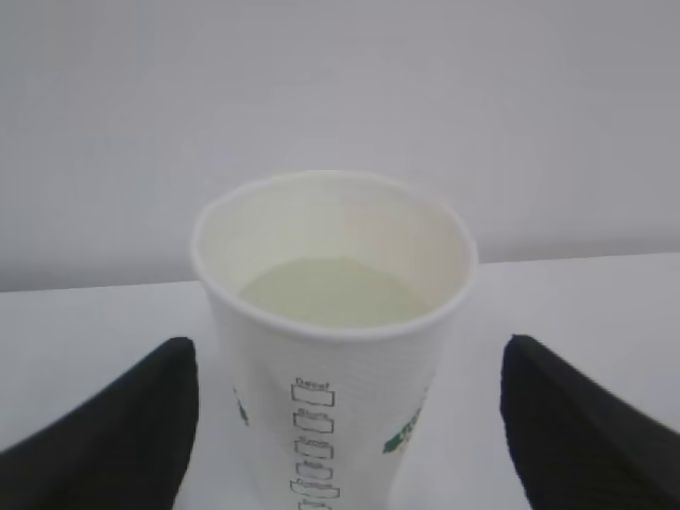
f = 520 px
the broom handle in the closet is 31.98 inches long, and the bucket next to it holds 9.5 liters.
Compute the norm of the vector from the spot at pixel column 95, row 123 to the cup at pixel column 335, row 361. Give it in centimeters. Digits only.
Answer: 22.3
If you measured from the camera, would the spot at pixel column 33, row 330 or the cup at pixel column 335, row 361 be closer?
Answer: cup at pixel column 335, row 361
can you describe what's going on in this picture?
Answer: a white disposable cup with a column of little printed boxes and some green marks sits in front of a plain pale background. dark gripper fingers poke in from the left and right edges, one on each side of the cup.
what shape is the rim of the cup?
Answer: the rim is round.
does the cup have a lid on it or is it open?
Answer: it's open, with no lid on top.
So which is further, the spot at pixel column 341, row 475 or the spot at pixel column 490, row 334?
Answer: spot at pixel column 490, row 334
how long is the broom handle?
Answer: the broom handle is 31.98 inches long.
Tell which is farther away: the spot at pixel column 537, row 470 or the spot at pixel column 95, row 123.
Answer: spot at pixel column 95, row 123
